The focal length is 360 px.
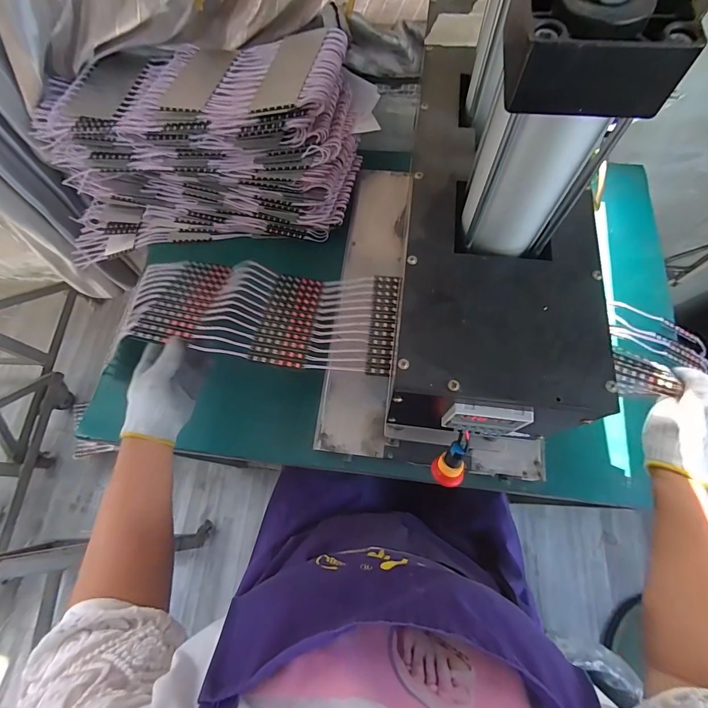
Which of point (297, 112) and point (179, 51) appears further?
point (179, 51)

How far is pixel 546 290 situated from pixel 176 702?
0.322 meters

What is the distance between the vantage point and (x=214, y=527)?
1.167 meters

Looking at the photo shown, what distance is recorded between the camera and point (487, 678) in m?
0.219

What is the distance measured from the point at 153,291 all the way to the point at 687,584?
0.734m

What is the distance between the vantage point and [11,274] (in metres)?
1.523

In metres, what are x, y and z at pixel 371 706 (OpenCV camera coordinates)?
(0.010, 0.188, 0.195)

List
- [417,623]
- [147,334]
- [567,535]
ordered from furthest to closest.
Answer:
[567,535], [147,334], [417,623]

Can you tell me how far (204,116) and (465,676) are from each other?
0.706 meters

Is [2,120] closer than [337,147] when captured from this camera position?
No

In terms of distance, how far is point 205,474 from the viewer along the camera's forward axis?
4.093ft

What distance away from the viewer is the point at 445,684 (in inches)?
8.54

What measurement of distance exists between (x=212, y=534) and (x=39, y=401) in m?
0.719

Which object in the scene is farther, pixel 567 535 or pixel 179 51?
pixel 567 535

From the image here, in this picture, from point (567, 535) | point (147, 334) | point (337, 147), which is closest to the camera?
point (147, 334)

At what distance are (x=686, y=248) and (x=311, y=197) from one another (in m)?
1.013

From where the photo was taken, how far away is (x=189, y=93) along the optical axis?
24.03 inches

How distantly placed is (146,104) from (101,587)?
67.3 cm

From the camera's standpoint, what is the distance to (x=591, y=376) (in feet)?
0.698

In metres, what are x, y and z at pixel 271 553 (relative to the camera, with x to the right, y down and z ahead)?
(-0.118, 0.285, 0.520)

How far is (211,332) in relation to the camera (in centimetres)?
50.0

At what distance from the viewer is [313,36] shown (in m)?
0.566

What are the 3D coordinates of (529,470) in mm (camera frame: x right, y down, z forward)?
(233, 156, 485)
